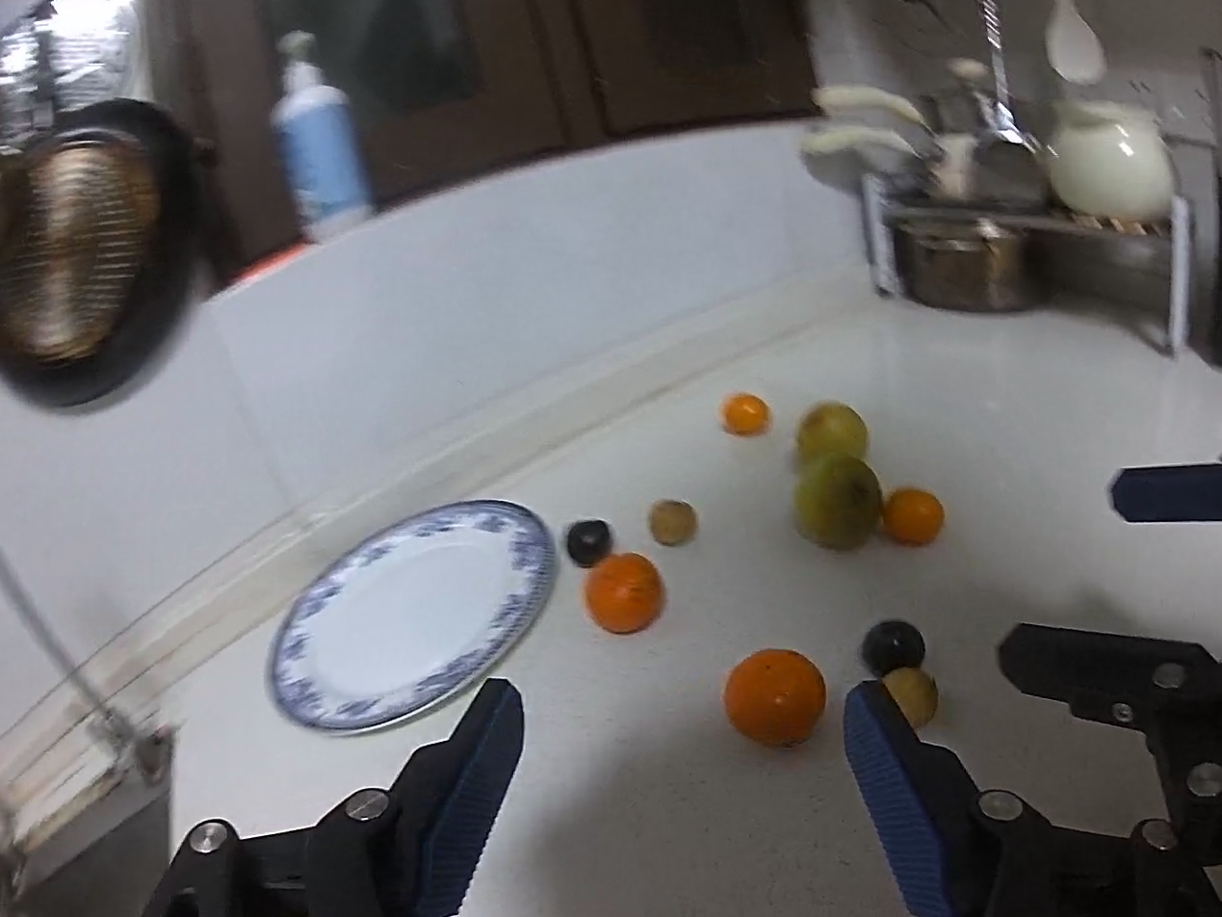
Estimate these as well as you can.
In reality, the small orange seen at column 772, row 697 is 4 cm wide.
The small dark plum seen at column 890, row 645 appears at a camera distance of 24 cm.
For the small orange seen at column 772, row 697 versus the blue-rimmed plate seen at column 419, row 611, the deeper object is the blue-rimmed plate.
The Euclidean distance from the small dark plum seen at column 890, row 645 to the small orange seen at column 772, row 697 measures 6 cm.
